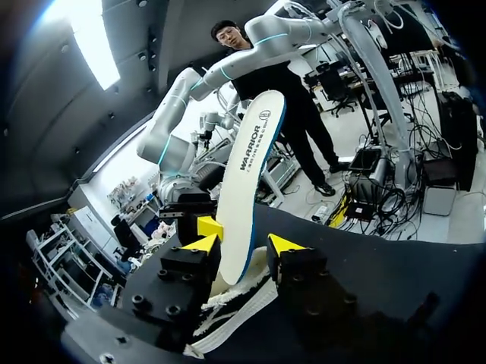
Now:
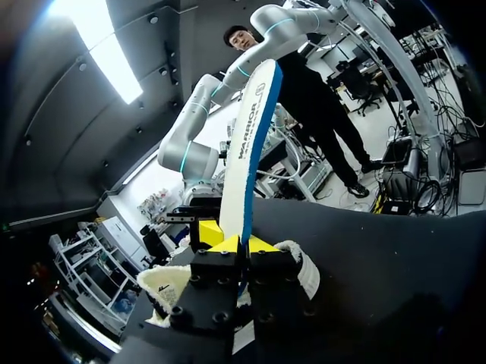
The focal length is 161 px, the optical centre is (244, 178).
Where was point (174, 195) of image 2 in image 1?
[143, 183]
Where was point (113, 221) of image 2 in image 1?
[84, 212]
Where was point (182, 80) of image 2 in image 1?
[159, 67]
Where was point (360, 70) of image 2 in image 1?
[340, 73]
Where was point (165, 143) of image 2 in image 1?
moved
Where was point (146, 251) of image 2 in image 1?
[117, 242]
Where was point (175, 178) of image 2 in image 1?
[145, 166]
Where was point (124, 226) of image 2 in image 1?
[95, 216]
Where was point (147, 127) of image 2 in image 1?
[120, 113]
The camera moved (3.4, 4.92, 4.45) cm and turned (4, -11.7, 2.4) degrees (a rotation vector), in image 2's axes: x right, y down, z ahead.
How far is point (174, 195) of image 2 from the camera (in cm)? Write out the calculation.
In image 1: (143, 183)
Lens distortion: too large to triangulate
Depth by eye ≈ 447.8 cm
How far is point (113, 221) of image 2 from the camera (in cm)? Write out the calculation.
In image 1: (84, 212)
Lens distortion: too large to triangulate
Depth by eye ≈ 304.5 cm
